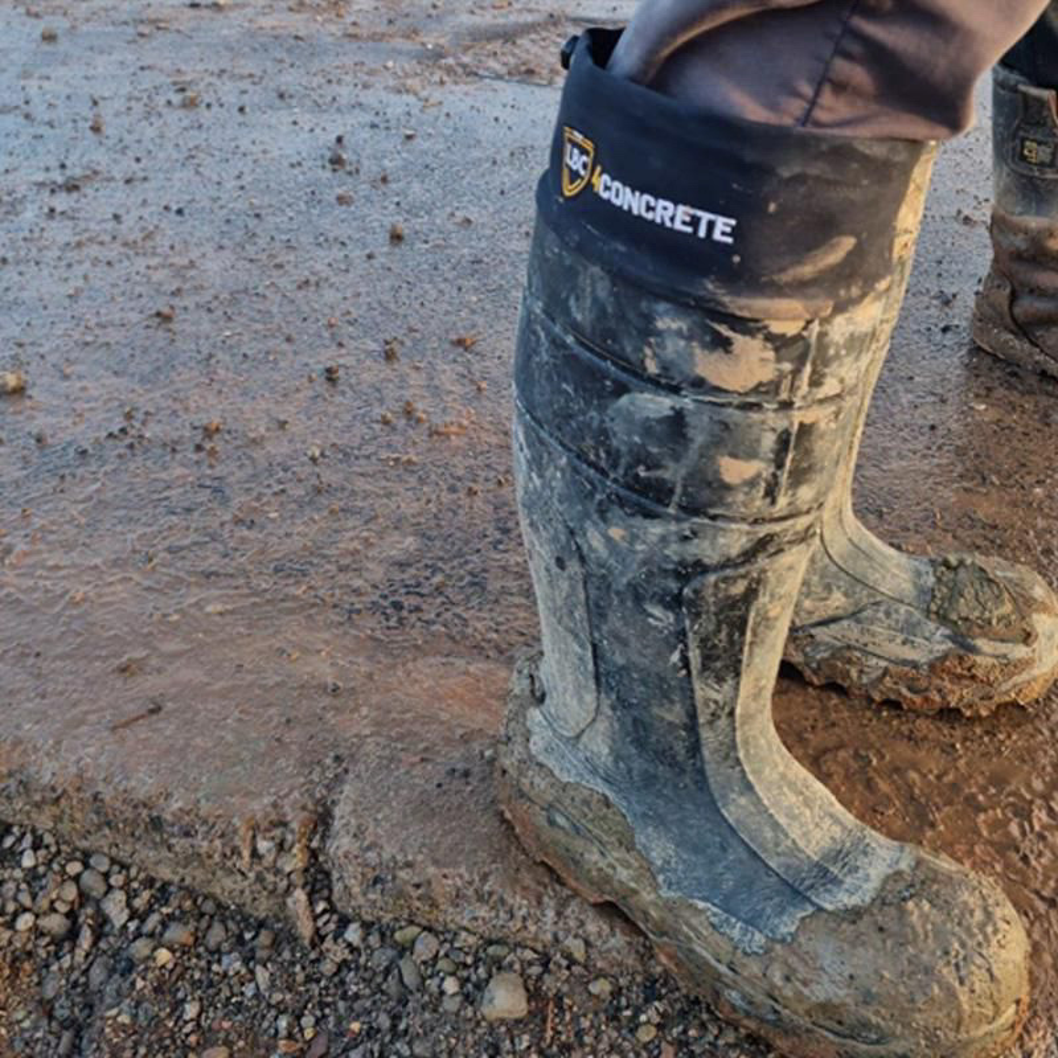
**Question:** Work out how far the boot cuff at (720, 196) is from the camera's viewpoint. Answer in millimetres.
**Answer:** Measured from the camera, the boot cuff at (720, 196) is 810mm away.

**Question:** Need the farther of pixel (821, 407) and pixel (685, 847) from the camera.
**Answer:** Given pixel (821, 407) and pixel (685, 847), the farther one from the lens is pixel (685, 847).

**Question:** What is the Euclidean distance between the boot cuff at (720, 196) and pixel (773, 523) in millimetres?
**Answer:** distance from the boot cuff at (720, 196) to pixel (773, 523) is roughly 181mm

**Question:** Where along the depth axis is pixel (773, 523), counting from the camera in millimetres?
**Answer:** The z-distance from the camera to pixel (773, 523) is 904mm.

